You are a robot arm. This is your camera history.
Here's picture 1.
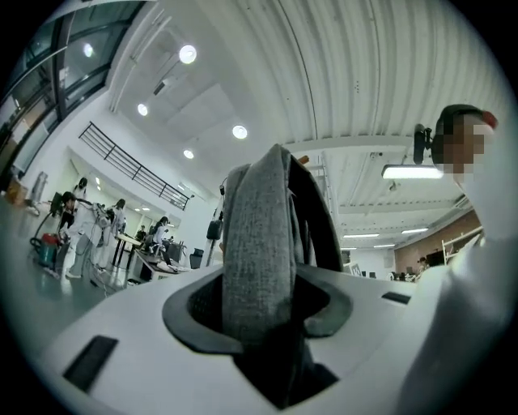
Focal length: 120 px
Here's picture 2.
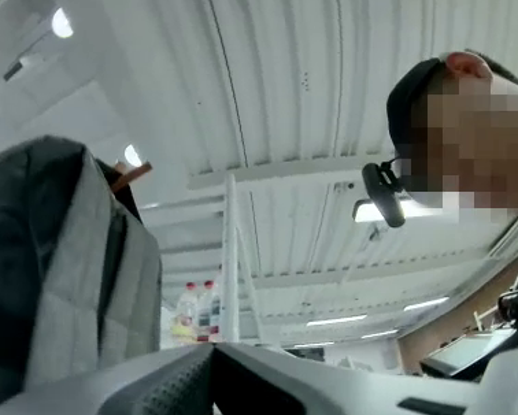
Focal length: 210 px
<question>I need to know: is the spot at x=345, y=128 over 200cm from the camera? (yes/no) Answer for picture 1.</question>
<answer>no</answer>
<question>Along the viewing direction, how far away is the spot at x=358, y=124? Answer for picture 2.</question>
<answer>Roughly 159cm from the viewpoint.</answer>
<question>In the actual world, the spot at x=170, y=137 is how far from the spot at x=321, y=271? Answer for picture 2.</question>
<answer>Around 281cm.</answer>
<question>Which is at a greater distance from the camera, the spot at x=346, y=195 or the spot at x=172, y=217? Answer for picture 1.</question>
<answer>My answer is the spot at x=172, y=217.</answer>
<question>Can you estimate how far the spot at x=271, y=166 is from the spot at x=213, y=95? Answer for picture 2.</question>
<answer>roughly 70cm</answer>
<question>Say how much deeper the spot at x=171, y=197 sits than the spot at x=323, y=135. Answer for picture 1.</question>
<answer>360cm farther.</answer>
